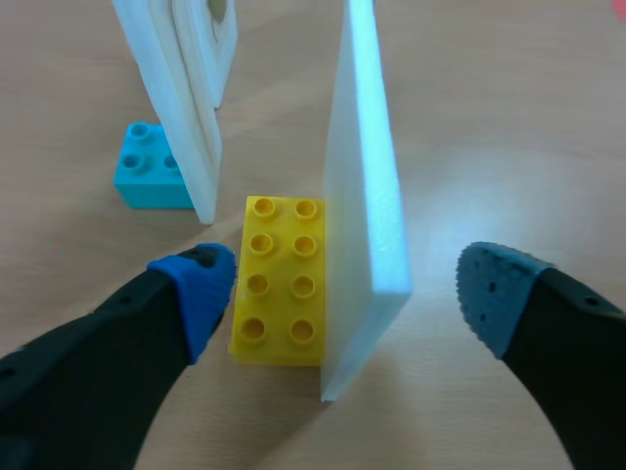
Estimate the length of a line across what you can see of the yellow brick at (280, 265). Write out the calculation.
Actual size ≈ 6.4 cm
Endpoints: (275, 365), (284, 197)
Size in pixels = √((284 - 275)² + (365 - 197)²) = 168 px
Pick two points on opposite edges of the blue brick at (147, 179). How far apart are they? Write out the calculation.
Actual size ≈ 3.5 cm
Endpoints: (127, 127), (158, 208)
Size in pixels = √((158 - 127)² + (208 - 127)²) = 87 px
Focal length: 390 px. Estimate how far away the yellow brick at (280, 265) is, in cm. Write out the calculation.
Depth = focal length · actual size / size in pixels = 390 · 6.4 / 168 = 14.9 cm
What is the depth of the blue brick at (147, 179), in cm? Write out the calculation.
Depth = focal length · actual size / size in pixels = 390 · 3.5 / 87 = 15.7 cm
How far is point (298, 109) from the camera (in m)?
0.20
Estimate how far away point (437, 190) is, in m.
0.18
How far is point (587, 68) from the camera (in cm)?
23.0
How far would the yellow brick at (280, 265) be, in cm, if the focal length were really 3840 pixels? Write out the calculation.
Depth = focal length · actual size / size in pixels = 3840 · 6.4 / 168 = 146.3 cm
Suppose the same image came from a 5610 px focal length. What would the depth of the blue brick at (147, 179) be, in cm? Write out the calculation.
Depth = focal length · actual size / size in pixels = 5610 · 3.5 / 87 = 225.7 cm
